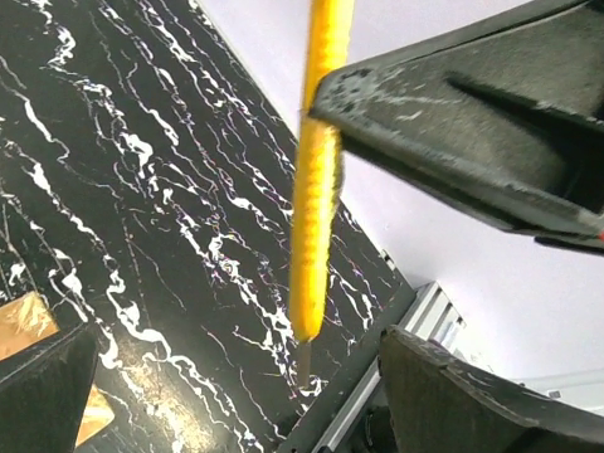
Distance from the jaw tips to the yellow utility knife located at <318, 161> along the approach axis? 3.5 cm
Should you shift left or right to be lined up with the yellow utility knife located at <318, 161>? right
